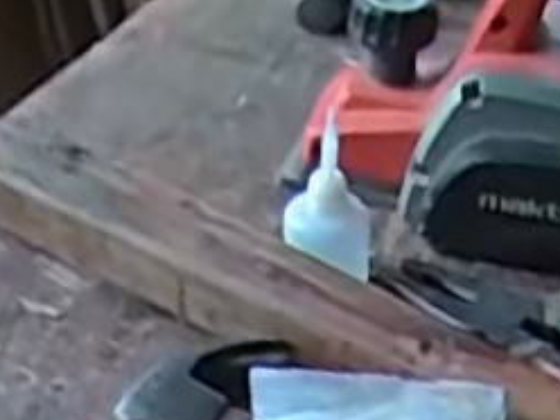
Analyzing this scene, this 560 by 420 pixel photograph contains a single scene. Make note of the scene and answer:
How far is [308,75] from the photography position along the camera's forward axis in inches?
31.59

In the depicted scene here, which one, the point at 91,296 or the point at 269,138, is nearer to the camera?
the point at 91,296

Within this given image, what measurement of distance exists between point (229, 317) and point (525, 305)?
0.413ft

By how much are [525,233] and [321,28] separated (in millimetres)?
250

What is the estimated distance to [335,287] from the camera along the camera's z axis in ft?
1.895

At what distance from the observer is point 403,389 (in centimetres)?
51.5

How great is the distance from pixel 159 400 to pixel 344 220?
0.125 m

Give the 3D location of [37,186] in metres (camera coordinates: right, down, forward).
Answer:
(-0.109, -0.010, 0.637)

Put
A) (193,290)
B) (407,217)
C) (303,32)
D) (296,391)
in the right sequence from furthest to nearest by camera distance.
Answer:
(303,32) → (407,217) → (193,290) → (296,391)

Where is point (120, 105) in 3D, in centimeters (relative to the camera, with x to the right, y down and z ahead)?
(-8.9, -5.8, 79.2)

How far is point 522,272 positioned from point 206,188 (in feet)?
0.545

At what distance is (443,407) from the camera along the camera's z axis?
0.504 m

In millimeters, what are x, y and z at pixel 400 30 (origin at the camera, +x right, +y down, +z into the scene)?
(57, -84, 662)

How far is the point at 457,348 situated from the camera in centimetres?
54.4

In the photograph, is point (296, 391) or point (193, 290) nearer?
point (296, 391)

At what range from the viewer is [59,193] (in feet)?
2.079

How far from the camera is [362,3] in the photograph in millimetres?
674

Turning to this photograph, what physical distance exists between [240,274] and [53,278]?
10.3 centimetres

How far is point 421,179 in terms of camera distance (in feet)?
2.162

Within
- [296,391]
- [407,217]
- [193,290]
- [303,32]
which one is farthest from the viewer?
[303,32]

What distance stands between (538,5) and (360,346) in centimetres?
18.8

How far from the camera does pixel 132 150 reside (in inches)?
30.06

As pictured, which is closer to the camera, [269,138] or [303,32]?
[269,138]
